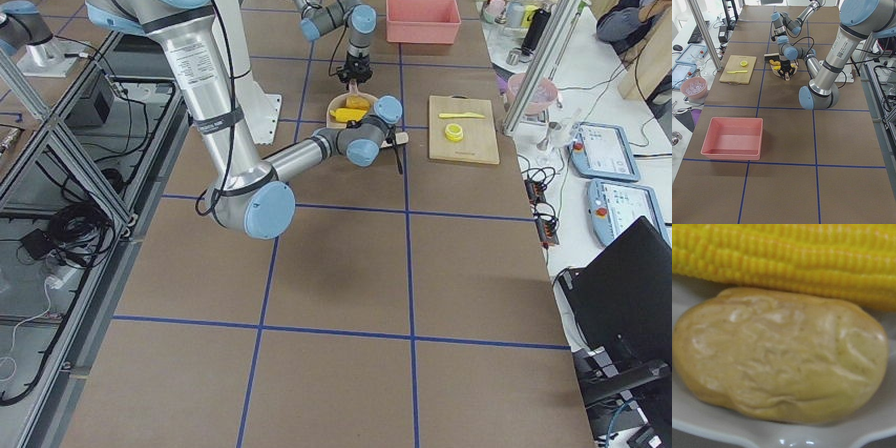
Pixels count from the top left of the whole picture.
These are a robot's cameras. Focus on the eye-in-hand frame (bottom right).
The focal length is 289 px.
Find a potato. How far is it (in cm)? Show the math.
Position in the image: (779, 354)
Edge pixels: (672, 342), (885, 369)
Span in the image = √((885 - 672)² + (369 - 342)²) = 215 px
True span ≈ 9.8 cm
Depth = focal length × true span / span in the image = 289 × 9.8 / 215 = 13.2 cm
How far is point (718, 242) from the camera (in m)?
0.128
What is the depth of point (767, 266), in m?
0.132
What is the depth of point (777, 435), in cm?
13.4
